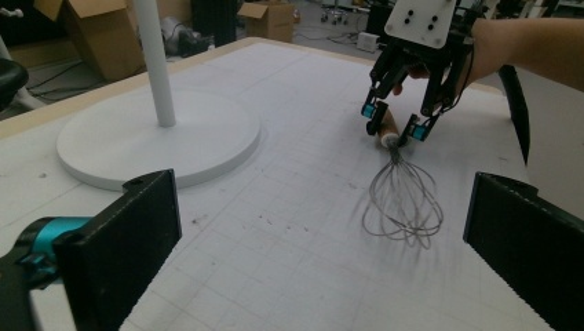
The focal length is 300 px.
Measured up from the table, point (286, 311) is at 0.0 centimetres.
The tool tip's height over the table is 10.8 centimetres.
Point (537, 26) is 13.1 centimetres above the table.
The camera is 18.1 centimetres above the table.
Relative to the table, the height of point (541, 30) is 12.8 centimetres.
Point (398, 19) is 13.5 centimetres above the table.
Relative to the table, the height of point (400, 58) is 9.4 centimetres.
